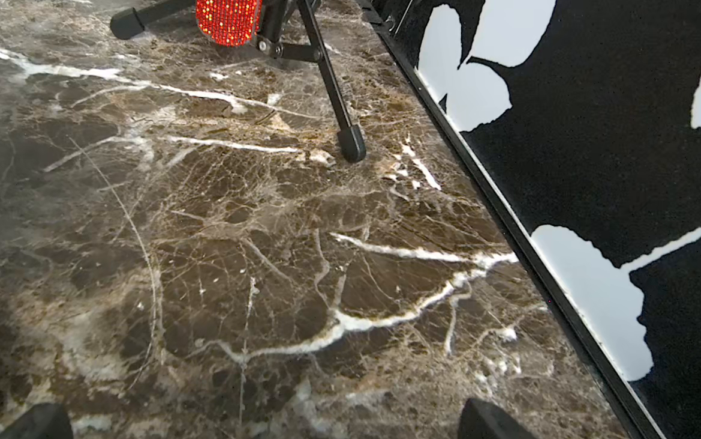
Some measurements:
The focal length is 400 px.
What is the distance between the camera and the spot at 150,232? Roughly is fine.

That's 18 centimeters.

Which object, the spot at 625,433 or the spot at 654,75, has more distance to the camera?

The spot at 654,75, by depth.

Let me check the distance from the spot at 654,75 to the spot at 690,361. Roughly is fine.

The distance is about 16 centimeters.

